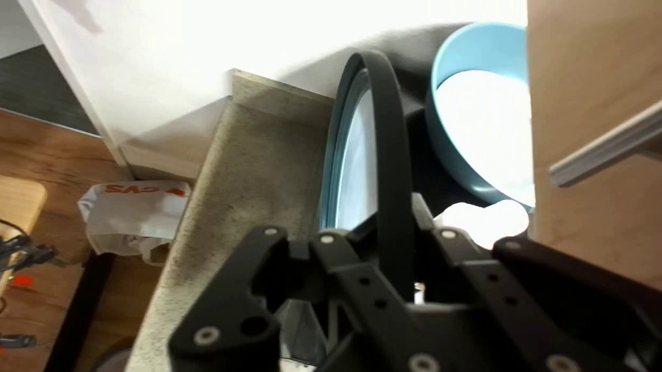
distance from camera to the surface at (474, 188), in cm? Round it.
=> Maybe 52 cm.
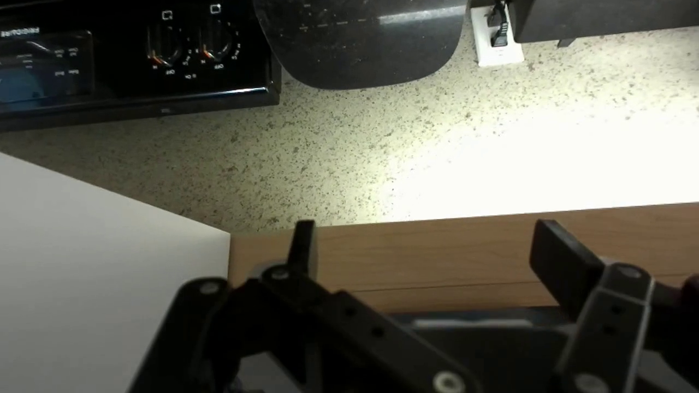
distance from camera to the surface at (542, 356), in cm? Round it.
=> Maybe 8 cm.
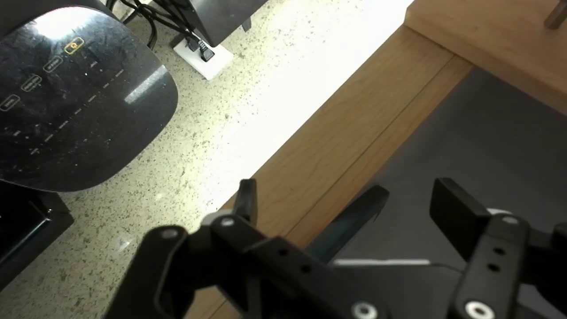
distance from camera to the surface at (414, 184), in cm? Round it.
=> Maybe 49 cm.
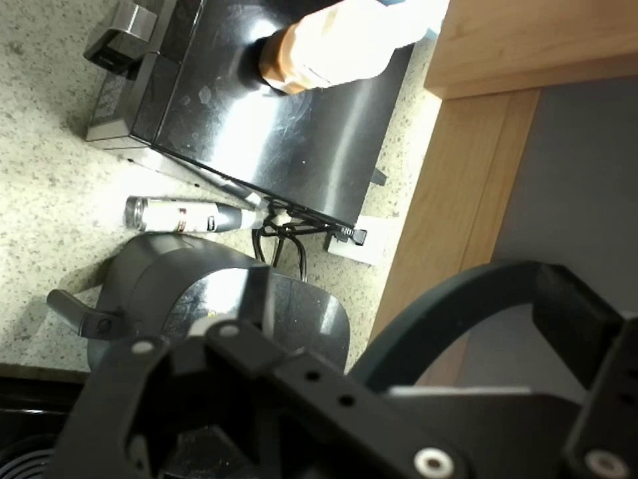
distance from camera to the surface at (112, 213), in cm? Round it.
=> Maybe 75 cm.
